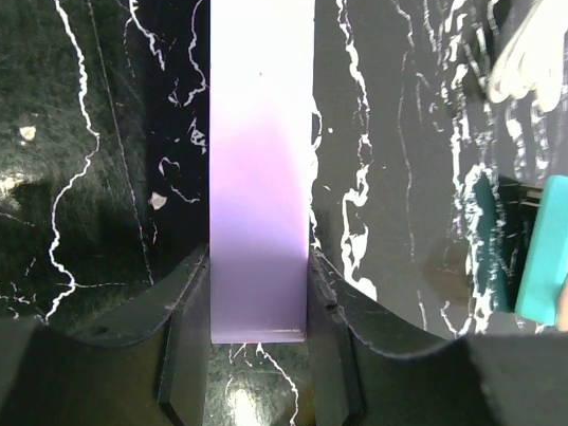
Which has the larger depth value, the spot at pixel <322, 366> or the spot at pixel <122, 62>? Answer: spot at pixel <122, 62>
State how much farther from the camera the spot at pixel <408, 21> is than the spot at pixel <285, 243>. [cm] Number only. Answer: 11.6
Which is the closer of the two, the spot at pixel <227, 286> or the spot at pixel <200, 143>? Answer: spot at pixel <227, 286>
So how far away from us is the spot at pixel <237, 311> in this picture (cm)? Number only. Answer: 13.1
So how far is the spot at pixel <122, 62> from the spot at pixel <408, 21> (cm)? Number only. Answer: 17.9
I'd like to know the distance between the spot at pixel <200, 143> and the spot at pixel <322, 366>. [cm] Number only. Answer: 9.9
